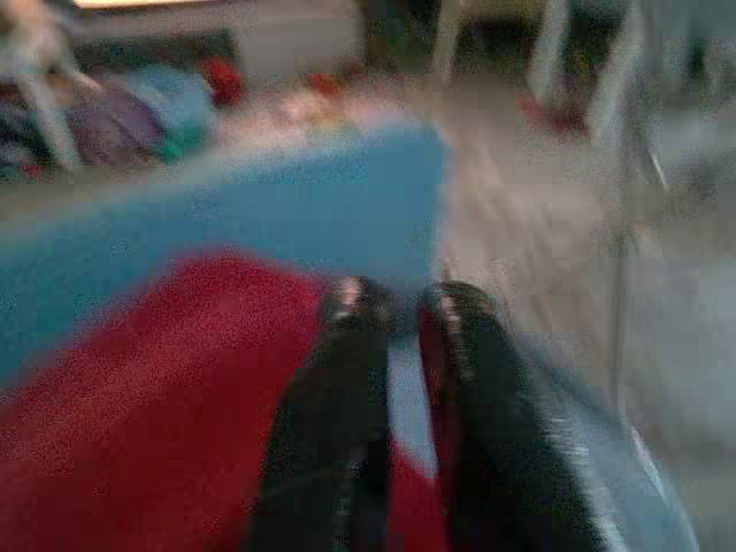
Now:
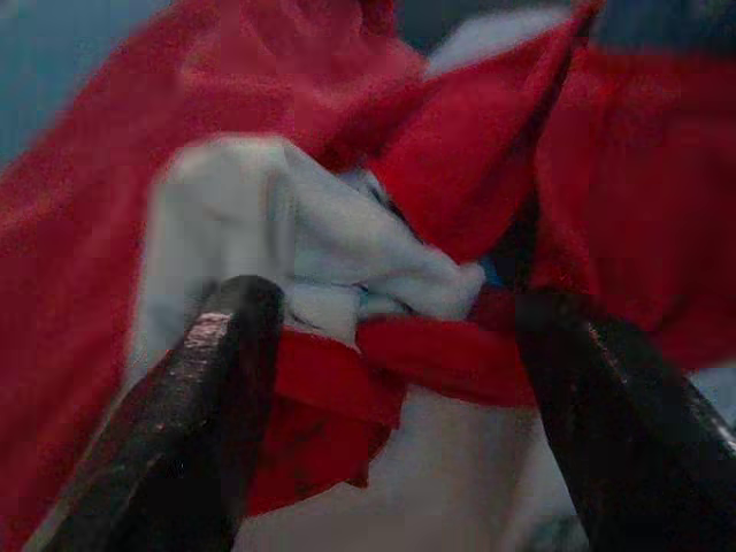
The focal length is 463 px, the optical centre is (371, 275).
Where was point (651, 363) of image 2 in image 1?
on the gripper
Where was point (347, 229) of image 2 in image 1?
out of view
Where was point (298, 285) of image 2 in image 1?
out of view
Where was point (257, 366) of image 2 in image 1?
on the gripper
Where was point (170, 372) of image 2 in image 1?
on the gripper
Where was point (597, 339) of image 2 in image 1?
on the gripper
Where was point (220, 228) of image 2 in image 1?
out of view
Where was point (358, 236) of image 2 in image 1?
out of view
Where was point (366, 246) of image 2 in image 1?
out of view
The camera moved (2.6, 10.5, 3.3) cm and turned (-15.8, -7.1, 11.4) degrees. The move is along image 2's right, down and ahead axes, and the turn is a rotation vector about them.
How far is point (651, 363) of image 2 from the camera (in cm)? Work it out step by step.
In image 1: it moves with the camera, so can't triangulate
Depth by eye ≈ 6.6 cm
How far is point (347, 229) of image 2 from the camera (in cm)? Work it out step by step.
In image 1: out of view, so can't triangulate
Depth by eye ≈ 10.9 cm
